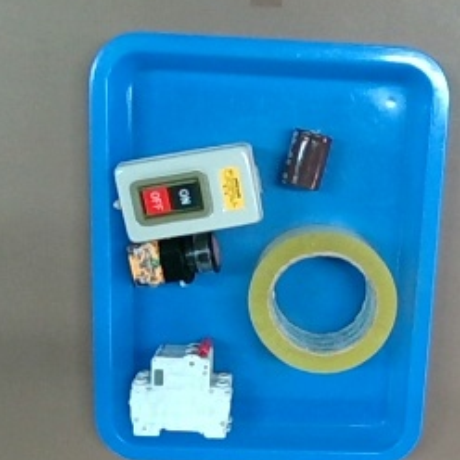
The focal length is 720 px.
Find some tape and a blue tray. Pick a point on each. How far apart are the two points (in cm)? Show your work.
Tape: pixel (338, 351), depth ≈ 55.4 cm
Blue tray: pixel (166, 91), depth ≈ 54.6 cm
Gap in the image plane ≈ 23.8 cm
Depth gap = 55.4 − 54.6 = 0.8 cm
Straight-line distance = √(gap in the image plane² + depth gap²) = √(23.8² + 0.8²) = 23.8 cm
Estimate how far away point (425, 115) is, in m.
0.54
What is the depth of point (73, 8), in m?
0.53
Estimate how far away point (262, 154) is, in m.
0.56
